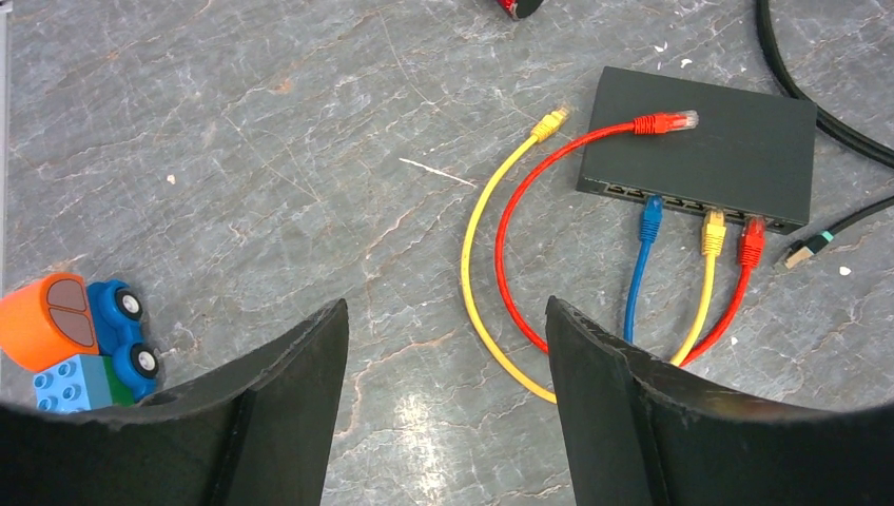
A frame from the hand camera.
The forward distance from the fingertips along the gripper's axis to the red plug seen at column 662, row 121 is 7.9 inches.
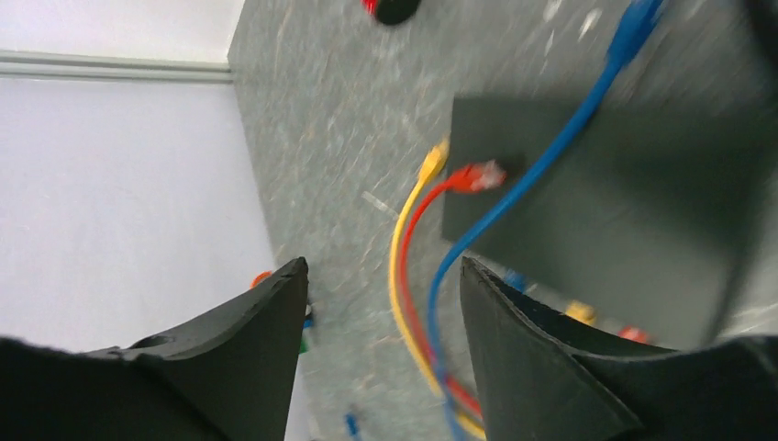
The forward distance from the fingertips along the gripper's axis to the yellow plug seen at column 436, row 158 is 5.6 inches.
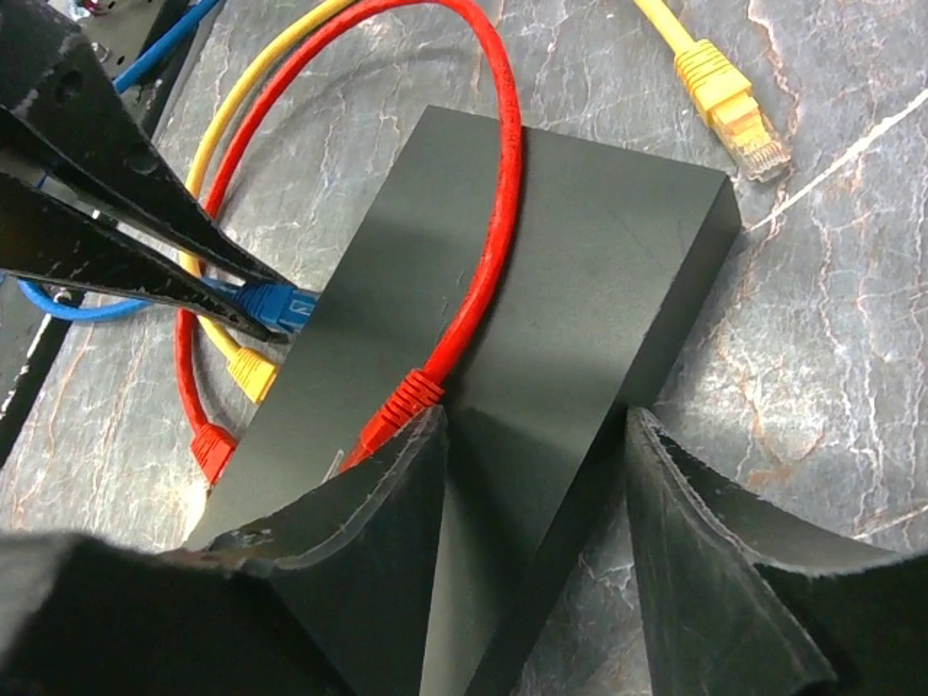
The forward distance from the fingertips along the gripper's axis to the yellow plug seen at column 719, row 87 is 3.1 inches.
